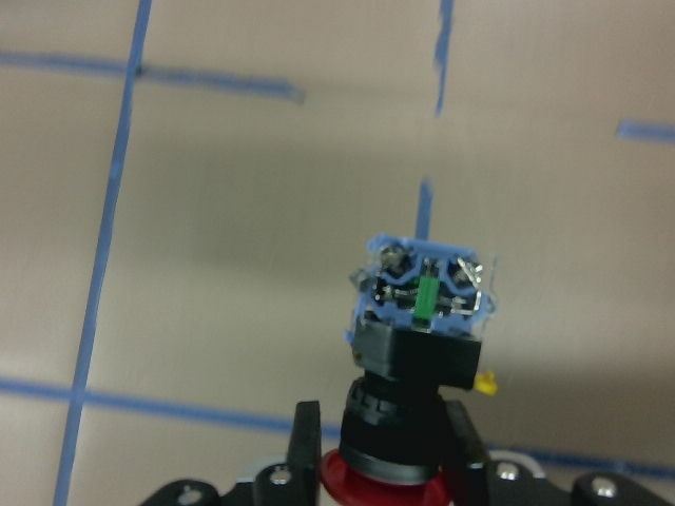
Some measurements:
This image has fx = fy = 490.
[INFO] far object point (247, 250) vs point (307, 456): point (247, 250)
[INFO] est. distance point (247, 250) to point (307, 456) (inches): 10
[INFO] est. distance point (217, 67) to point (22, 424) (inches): 12
